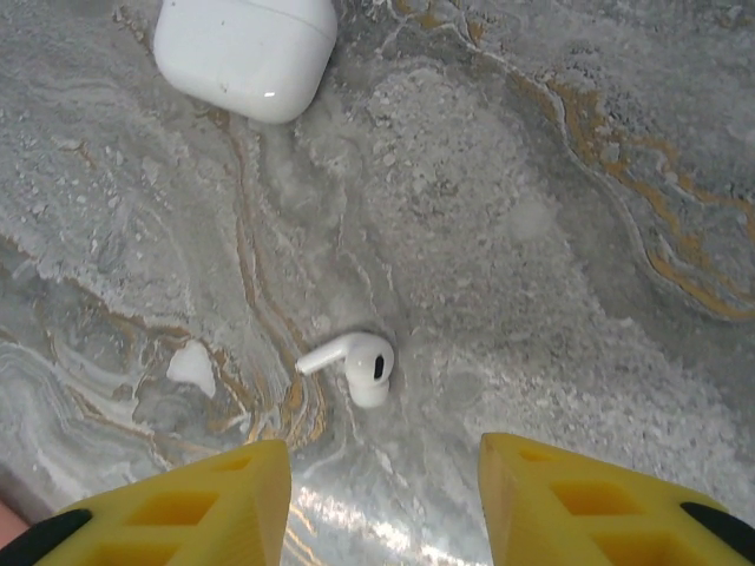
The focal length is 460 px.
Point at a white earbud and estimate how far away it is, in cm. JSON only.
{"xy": [354, 366], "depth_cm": 13.7}
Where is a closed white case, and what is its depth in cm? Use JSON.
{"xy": [245, 47], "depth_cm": 13.9}
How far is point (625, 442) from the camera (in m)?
0.129
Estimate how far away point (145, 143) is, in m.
0.172
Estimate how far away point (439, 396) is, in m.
0.143
